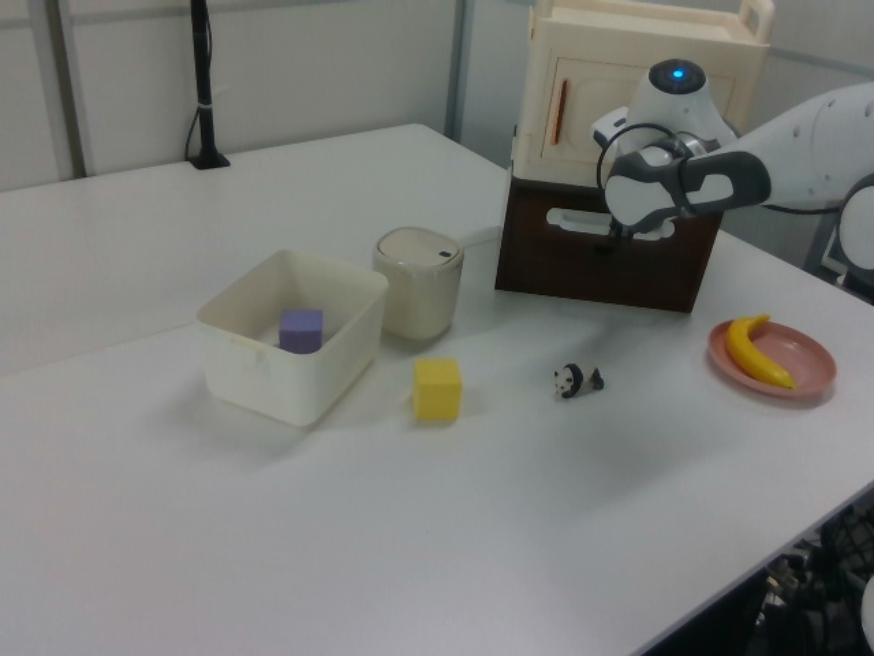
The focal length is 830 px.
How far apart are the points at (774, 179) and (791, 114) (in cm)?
6.6
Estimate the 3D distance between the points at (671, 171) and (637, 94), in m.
0.17
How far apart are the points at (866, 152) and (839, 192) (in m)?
0.07
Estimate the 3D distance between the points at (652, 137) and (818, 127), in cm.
29.8
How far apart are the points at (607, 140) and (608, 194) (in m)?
0.16
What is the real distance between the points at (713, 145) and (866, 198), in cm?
35.9
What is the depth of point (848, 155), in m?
0.76
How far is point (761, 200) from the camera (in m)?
0.86
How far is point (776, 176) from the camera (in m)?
0.84
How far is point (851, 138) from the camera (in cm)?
75.3
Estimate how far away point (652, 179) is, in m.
0.97
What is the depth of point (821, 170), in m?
0.80
